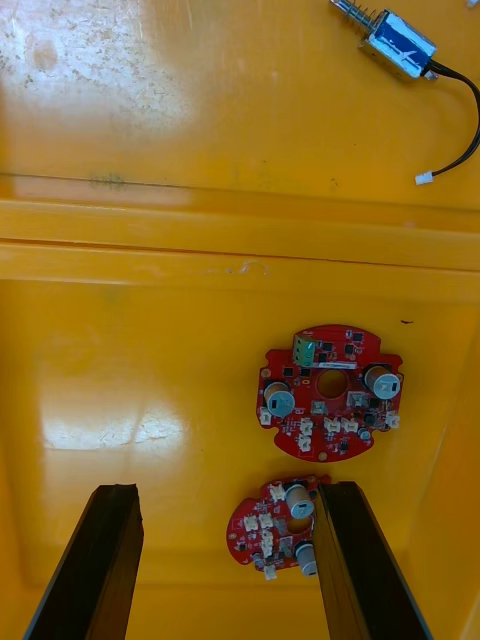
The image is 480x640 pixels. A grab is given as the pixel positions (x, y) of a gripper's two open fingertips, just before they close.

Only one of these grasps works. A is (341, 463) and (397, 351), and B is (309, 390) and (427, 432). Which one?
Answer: A

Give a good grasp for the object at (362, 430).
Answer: [[290, 339], [406, 400]]

